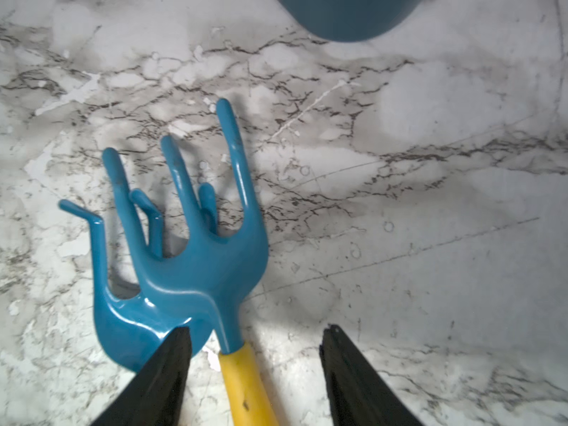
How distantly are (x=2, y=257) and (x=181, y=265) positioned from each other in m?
0.126

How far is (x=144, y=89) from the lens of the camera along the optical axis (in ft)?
0.452

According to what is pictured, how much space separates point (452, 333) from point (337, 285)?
64mm

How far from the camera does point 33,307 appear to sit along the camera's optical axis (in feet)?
0.431

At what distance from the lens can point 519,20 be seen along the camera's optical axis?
14.4 centimetres

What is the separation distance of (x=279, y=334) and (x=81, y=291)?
0.123 m

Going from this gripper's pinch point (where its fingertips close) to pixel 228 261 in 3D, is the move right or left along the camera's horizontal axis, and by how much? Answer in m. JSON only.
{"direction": "left", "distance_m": 0.019}

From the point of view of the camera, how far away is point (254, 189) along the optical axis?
0.136 meters

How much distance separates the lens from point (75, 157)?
0.443 ft

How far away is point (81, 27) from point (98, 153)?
80 mm

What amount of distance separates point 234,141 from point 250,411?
0.129 m

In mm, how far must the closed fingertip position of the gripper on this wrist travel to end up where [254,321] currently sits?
44

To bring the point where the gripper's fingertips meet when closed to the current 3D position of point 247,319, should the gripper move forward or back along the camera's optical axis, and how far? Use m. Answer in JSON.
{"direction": "forward", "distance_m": 0.042}

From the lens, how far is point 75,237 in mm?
134

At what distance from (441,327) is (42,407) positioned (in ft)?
0.777

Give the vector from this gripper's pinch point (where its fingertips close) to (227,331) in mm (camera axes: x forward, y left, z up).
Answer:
(23, 18, -8)

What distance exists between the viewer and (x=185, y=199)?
127 millimetres

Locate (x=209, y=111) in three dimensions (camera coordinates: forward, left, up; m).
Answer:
(0.139, 0.046, 0.058)

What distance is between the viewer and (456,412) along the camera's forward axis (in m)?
0.142

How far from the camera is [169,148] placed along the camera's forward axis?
13.2 centimetres

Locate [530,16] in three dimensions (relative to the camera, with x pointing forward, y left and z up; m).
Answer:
(0.145, -0.133, 0.100)

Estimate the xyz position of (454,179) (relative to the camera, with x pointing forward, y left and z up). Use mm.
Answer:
(143, -92, 18)
